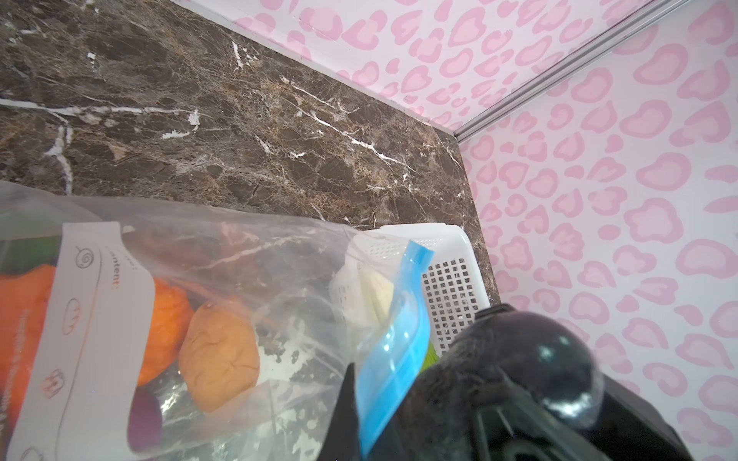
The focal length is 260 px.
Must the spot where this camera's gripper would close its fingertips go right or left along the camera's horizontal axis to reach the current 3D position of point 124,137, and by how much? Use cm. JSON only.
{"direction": "left", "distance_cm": 23.6}

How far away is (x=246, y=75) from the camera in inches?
14.69

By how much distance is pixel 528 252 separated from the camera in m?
0.701

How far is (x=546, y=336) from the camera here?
0.269ft

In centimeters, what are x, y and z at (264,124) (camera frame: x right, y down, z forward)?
(-13.5, -14.1, 37.0)

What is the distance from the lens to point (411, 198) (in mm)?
547

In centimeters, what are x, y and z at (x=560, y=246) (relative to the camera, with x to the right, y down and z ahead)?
(50.6, 3.9, 64.6)

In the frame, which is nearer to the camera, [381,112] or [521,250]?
[381,112]

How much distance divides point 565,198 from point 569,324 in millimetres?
289

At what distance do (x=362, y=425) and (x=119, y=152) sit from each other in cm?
32.7

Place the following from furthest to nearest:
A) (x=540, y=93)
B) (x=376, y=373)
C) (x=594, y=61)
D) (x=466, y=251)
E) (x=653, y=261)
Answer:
1. (x=540, y=93)
2. (x=594, y=61)
3. (x=653, y=261)
4. (x=466, y=251)
5. (x=376, y=373)

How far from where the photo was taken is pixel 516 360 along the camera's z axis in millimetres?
79

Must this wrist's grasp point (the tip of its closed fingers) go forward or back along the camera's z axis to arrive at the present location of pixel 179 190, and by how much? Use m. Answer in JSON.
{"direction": "forward", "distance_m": 0.185}

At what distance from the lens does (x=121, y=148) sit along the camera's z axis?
0.257m

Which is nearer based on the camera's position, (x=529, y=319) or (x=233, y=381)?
(x=529, y=319)

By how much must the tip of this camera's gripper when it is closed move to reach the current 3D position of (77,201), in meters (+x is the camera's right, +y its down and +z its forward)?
(-0.244, -0.074, 0.131)

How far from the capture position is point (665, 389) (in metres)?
0.521

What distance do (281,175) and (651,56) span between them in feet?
2.539

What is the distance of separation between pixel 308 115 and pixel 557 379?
0.438 m

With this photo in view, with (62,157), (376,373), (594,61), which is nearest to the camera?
(376,373)

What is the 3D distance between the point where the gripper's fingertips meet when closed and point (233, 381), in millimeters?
146

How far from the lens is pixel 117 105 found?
0.265 metres

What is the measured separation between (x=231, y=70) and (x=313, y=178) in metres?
0.176

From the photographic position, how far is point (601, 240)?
592mm

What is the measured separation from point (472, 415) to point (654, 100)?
0.787 m

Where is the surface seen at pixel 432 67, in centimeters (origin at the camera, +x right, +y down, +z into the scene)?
(16.2, -33.5, 56.8)

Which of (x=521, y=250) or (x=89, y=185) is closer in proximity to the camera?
(x=89, y=185)
